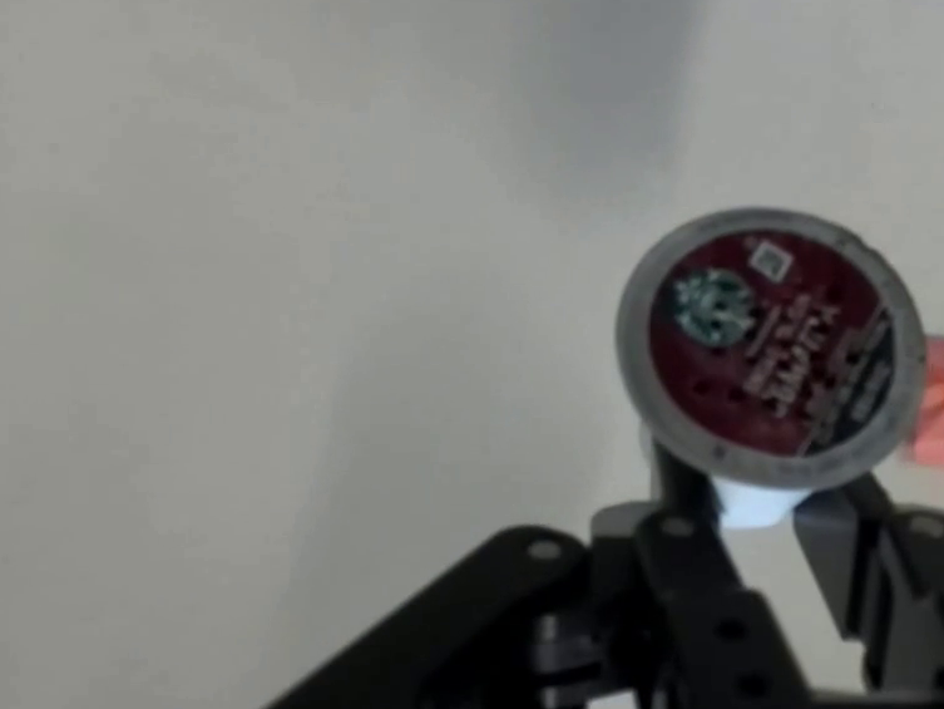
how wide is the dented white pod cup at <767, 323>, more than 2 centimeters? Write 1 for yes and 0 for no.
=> 1
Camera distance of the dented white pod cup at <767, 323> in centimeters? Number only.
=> 13.8
